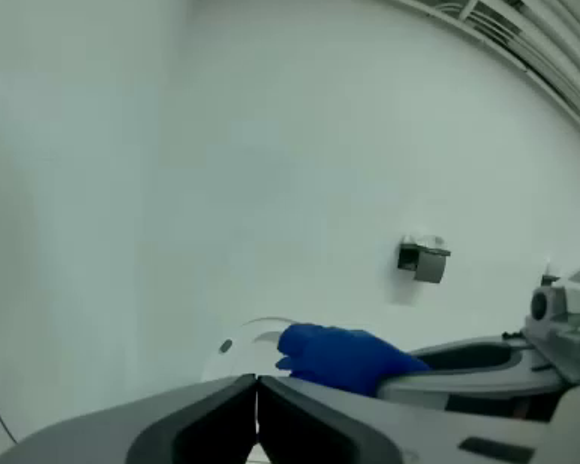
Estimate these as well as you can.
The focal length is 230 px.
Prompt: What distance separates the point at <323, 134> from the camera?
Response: 90.2 cm

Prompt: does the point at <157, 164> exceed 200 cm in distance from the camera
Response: no

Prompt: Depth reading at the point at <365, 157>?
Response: 91.9 cm

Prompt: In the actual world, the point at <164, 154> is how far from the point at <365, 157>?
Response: 80.0 cm

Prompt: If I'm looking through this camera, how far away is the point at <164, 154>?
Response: 81.3 cm

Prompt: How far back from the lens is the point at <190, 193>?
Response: 81.6 cm

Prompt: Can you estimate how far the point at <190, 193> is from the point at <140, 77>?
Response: 48.3 cm

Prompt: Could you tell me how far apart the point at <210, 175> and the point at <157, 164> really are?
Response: 22.5 cm

